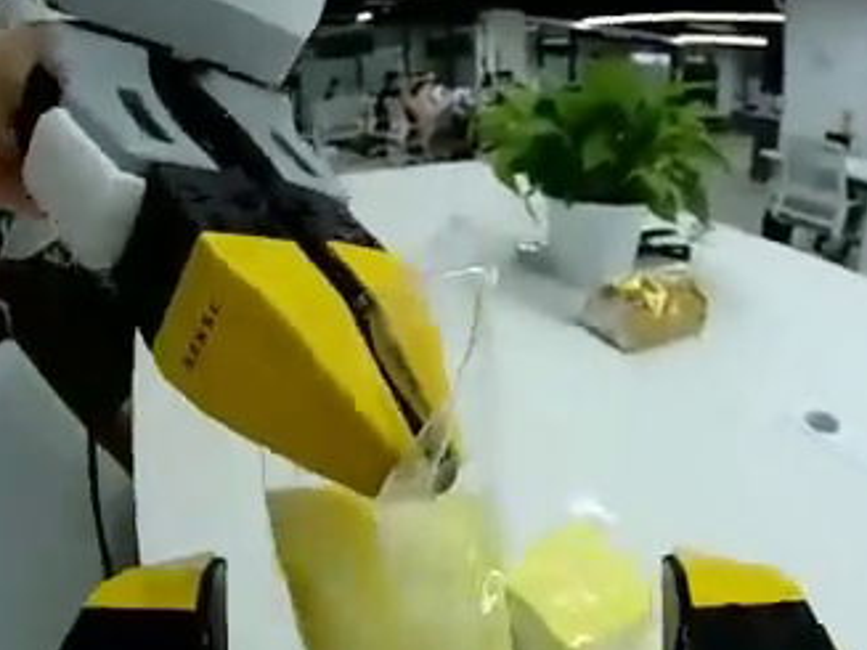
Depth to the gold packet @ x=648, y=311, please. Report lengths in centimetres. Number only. 61.8
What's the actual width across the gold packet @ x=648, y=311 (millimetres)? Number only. 88
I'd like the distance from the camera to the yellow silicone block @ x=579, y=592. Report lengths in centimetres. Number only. 27.8
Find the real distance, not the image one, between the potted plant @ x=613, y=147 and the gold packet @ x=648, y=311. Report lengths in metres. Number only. 0.240
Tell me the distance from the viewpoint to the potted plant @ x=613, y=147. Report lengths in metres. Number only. 0.708
